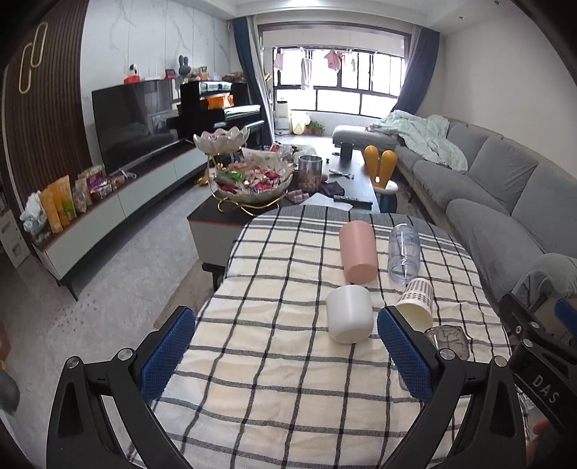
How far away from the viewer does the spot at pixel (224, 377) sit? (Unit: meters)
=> It's 0.252 meters away.
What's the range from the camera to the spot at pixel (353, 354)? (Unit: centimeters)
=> Looks like 28.0 centimeters.
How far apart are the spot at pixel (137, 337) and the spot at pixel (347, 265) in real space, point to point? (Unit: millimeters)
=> About 946 millimeters apart.
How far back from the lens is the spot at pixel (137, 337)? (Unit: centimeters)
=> Looks like 76.8 centimeters.
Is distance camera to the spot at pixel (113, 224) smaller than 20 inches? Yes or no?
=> No
